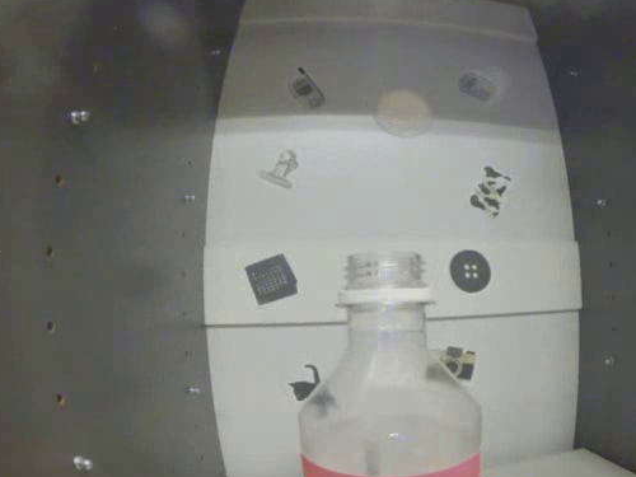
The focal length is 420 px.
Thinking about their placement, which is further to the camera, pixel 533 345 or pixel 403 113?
pixel 403 113

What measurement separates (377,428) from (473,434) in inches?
1.21

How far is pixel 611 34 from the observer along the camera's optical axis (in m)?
0.266

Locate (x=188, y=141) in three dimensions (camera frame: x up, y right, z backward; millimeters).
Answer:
(91, -108, -315)

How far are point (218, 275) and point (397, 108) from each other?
25.6cm

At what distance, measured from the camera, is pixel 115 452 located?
158mm

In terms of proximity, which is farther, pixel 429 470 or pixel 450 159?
pixel 450 159

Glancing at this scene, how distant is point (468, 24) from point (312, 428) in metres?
0.529

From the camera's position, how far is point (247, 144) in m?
0.391

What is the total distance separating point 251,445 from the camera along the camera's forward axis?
32.1 cm

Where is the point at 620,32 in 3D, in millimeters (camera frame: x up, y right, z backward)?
(233, 257, -252)

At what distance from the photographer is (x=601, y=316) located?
302 millimetres

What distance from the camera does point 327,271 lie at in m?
0.354

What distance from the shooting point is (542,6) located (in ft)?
1.273

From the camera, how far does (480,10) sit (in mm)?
435

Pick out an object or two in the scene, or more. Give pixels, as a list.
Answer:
- clear bottle (391, 458)

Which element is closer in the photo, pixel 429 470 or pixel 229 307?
pixel 429 470

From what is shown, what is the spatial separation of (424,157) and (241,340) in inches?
10.19
